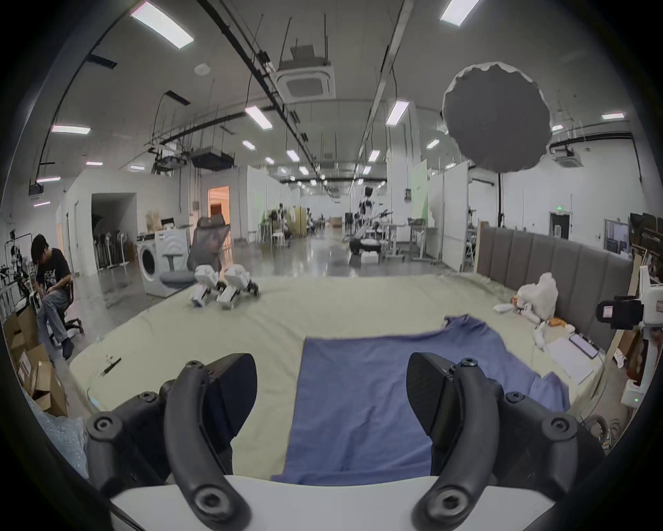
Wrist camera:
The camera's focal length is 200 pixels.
Which of the surface at column 409, row 131 or the surface at column 293, row 186 is the shorter distance from the camera?
[1] the surface at column 409, row 131
[2] the surface at column 293, row 186
-> 1
i need the depth for the surface at column 294, row 98
[1] 2.9 feet
[2] 5.2 feet
[3] 9.1 feet
-> 3
Depth to the surface at column 427, row 144, please.
[1] 18.3 feet
[2] 9.0 feet
[3] 37.3 feet
[4] 4.4 feet
-> 1
Depth to the surface at column 242, row 253, please.
[1] 64.5 feet
[2] 8.6 feet
[3] 33.0 feet
[4] 16.8 feet
-> 4
Quick one: depth of the surface at column 344, row 101?
[1] 71.8 feet
[2] 27.5 feet
[3] 44.5 feet
[4] 17.1 feet
-> 4
